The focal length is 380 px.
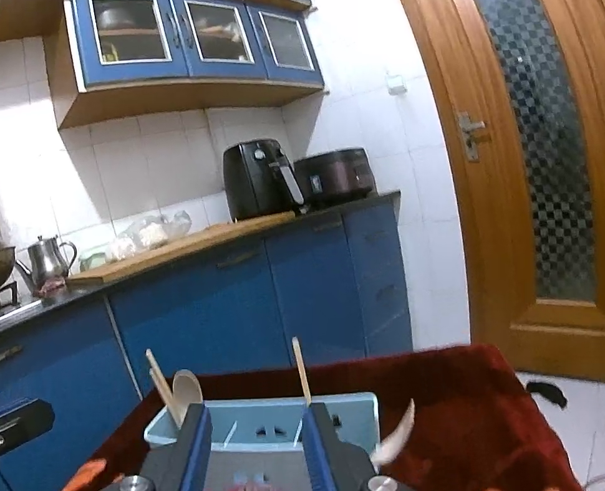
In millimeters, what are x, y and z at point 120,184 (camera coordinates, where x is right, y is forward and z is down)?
(-634, 1244, -240)

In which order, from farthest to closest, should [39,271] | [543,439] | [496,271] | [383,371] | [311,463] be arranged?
[496,271], [39,271], [383,371], [543,439], [311,463]

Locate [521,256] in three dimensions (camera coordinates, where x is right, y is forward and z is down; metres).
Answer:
(0.830, 1.286, 0.004)

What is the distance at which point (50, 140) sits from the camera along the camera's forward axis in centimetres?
106.1

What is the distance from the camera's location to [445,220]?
58.66 inches

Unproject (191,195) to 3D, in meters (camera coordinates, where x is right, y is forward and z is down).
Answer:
(-0.431, 1.461, -0.204)

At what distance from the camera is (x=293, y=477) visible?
0.788 feet

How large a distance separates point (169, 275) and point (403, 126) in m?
1.13

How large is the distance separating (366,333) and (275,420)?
115.7 centimetres

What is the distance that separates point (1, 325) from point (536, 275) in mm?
1625

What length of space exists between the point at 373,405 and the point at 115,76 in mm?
1092

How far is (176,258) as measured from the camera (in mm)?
829

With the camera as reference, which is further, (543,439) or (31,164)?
(31,164)

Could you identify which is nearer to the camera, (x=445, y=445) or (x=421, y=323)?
(x=445, y=445)

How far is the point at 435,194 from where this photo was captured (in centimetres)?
149.0

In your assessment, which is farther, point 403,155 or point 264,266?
point 403,155

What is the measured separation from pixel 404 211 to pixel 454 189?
25.6 cm

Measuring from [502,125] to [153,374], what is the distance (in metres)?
1.38

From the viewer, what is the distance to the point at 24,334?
22.74 inches

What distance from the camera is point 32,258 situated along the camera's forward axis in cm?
94.0

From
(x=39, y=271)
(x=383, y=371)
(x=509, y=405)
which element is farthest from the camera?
(x=39, y=271)

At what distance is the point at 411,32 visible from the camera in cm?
133.6

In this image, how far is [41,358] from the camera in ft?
1.96
